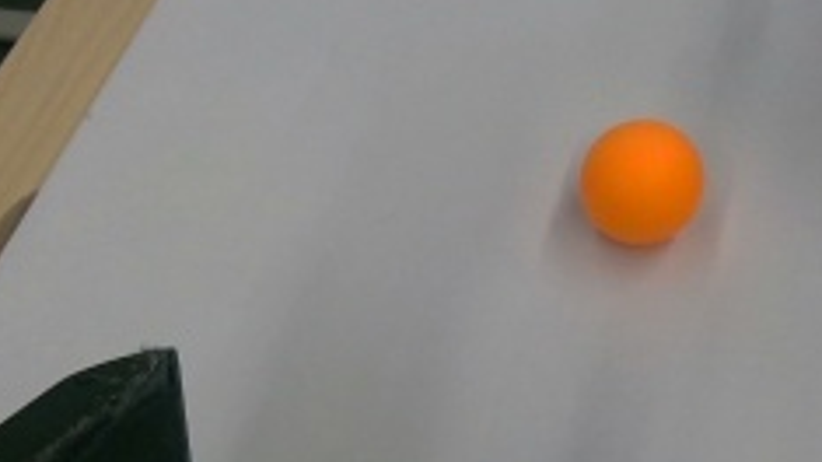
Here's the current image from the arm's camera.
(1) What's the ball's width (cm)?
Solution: 3.9 cm
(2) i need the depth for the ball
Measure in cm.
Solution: 23.4 cm
